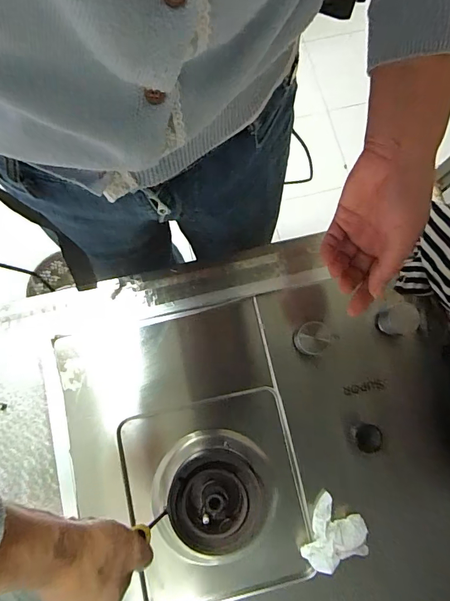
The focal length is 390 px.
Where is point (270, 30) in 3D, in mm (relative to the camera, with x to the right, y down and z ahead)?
(27, -156, 229)

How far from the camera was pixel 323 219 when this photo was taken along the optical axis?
141.1cm

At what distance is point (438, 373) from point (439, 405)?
1.63 inches

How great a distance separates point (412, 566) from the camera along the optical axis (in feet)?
1.75

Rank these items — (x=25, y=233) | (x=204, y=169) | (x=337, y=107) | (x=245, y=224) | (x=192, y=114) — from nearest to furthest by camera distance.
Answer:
(x=192, y=114) → (x=204, y=169) → (x=245, y=224) → (x=337, y=107) → (x=25, y=233)

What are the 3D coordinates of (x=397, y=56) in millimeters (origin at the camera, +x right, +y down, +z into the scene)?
(126, -178, 288)

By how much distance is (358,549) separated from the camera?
43.2 centimetres

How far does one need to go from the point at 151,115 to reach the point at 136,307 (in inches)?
12.01

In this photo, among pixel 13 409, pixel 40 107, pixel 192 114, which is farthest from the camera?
pixel 13 409

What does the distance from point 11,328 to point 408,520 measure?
59.5 centimetres

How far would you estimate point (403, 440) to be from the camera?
56.9 centimetres

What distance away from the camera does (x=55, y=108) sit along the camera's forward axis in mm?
211

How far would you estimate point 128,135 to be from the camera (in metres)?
0.23

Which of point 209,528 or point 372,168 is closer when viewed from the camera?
point 372,168

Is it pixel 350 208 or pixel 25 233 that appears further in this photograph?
pixel 25 233

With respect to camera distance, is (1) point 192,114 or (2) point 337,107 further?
(2) point 337,107

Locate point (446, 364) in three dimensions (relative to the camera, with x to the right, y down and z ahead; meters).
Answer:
(0.287, 0.083, 0.512)

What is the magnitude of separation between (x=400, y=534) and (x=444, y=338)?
0.939 feet

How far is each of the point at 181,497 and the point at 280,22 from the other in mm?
436

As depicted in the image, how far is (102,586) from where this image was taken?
26.3 centimetres

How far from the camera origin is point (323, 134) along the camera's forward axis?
1403 millimetres

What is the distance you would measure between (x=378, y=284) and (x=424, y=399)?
0.29 m

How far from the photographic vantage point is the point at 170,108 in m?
0.24
